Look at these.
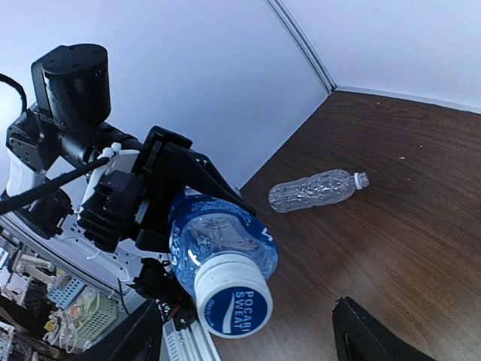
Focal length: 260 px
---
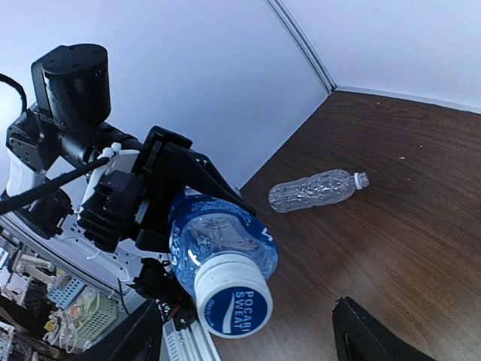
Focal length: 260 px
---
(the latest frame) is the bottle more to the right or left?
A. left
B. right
B. right
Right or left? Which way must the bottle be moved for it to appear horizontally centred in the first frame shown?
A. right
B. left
B. left
